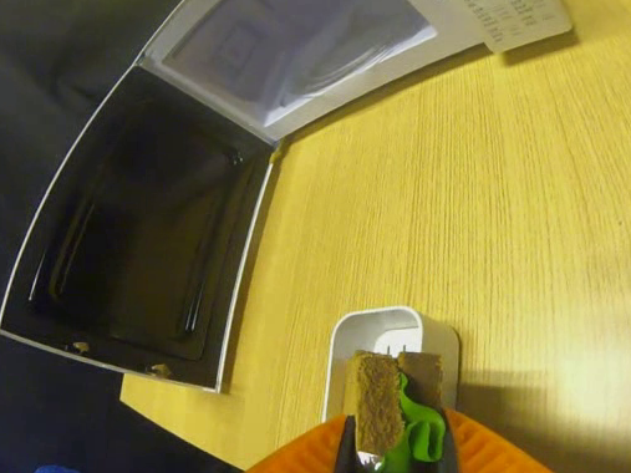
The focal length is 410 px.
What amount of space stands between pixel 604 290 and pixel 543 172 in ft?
0.353

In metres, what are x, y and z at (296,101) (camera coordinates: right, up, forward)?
(-0.029, 0.194, 0.488)

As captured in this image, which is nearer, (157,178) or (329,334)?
(329,334)

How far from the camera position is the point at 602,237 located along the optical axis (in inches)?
7.79

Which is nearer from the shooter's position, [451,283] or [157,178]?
[451,283]

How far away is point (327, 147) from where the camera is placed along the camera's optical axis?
47.4 cm

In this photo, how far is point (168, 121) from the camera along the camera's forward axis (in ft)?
1.429

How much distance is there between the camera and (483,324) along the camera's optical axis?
0.238 metres

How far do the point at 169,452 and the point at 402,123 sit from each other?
1216 millimetres

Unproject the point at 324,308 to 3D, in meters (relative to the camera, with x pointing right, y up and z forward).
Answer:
(0.007, -0.073, 0.362)

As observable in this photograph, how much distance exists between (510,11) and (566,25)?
4.9cm

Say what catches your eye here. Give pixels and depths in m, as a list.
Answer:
- small white square dish (386,329): 0.262 m

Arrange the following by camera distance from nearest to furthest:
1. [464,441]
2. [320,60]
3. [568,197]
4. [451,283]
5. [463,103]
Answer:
1. [464,441]
2. [568,197]
3. [451,283]
4. [463,103]
5. [320,60]

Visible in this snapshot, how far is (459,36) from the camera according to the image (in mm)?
330

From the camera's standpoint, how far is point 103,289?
0.350 metres

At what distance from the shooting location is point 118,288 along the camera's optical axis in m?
0.362

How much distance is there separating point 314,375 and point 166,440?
1009 millimetres

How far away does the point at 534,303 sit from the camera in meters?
0.217
